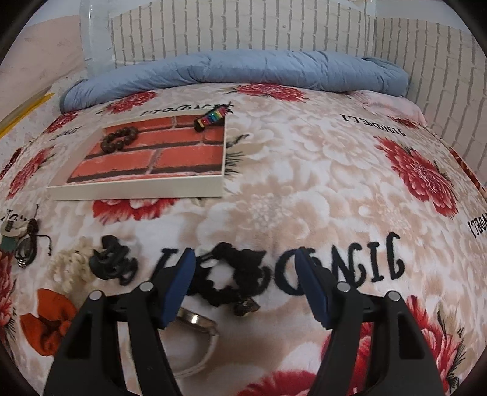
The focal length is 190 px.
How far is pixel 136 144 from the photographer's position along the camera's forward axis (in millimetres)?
325

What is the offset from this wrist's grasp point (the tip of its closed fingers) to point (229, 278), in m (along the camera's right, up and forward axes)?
(-0.014, -0.035, 0.032)

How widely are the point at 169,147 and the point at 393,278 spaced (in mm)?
388

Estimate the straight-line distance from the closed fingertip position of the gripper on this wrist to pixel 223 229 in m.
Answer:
0.076

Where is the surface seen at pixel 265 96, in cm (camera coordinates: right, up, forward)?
(6.9, 33.7, 54.3)

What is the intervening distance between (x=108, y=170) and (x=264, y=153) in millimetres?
277

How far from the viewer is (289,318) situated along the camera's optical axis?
13.0cm

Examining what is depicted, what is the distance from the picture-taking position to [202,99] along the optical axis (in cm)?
51.6

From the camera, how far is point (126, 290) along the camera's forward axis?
140 mm

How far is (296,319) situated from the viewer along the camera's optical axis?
12.9 centimetres

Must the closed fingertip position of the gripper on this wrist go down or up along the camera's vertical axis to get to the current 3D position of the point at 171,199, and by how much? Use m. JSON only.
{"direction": "up", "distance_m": 0.037}

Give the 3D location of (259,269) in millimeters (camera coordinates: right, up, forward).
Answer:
(15, -65, 168)

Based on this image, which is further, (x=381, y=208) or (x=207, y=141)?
(x=207, y=141)

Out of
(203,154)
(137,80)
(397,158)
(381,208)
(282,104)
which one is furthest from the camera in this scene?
(137,80)

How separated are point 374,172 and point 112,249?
384mm

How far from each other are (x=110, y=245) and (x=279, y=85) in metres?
0.813

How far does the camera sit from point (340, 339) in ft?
0.145

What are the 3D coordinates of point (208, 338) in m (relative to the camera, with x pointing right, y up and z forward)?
(-0.028, -0.110, 0.118)

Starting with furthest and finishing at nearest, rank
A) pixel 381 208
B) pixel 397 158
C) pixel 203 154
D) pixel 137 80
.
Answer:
pixel 137 80
pixel 397 158
pixel 203 154
pixel 381 208

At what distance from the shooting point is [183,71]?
65.6 centimetres

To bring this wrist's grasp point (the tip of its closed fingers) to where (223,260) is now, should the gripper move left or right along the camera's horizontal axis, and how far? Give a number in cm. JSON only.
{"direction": "left", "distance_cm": 2.1}

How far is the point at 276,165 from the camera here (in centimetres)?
27.6

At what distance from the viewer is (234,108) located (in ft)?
1.491

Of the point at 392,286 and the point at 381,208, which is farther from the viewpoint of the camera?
the point at 381,208

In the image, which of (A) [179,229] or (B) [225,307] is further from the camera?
(A) [179,229]

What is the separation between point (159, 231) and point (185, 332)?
115 mm

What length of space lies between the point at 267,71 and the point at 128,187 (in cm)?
72.6
